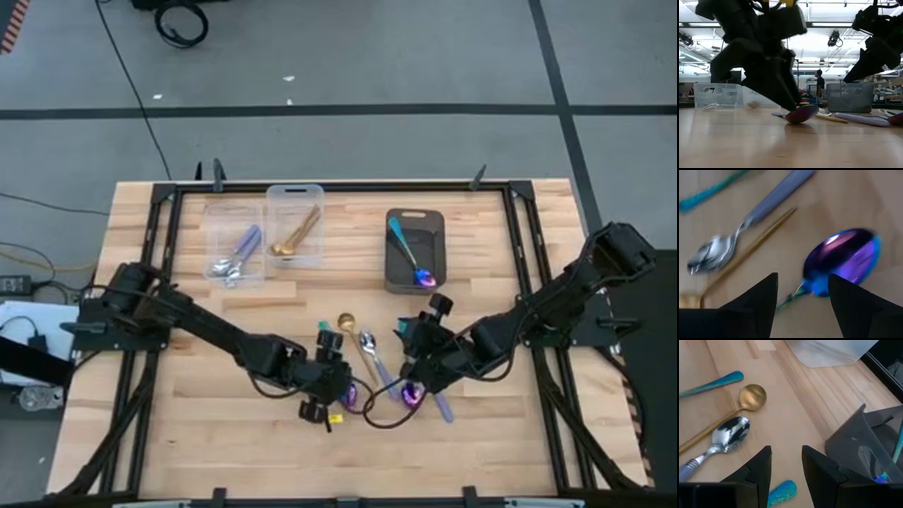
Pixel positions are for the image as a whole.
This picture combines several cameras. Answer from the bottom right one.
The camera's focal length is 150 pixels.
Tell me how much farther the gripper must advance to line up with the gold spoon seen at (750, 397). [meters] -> 0.120
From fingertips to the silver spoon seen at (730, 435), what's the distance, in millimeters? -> 95
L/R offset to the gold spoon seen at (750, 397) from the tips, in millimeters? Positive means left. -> +45
